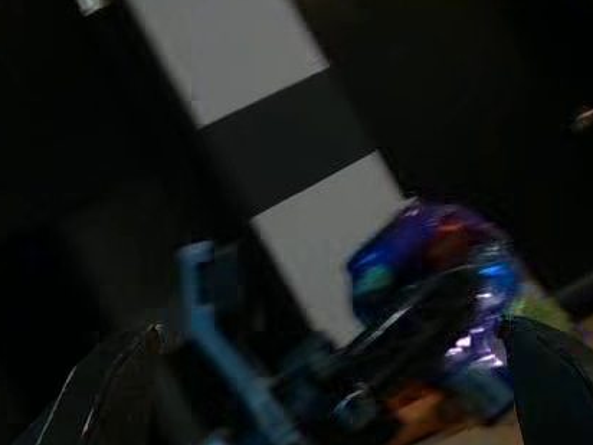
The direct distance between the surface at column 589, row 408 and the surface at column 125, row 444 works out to 6.5 centimeters.
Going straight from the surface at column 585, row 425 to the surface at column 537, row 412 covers 1.5 centimeters.
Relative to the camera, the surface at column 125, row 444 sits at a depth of 8.4 centimeters.
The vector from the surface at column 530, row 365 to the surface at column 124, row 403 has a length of 6.7 centimeters.
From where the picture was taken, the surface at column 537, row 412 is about 9.4 centimeters away.
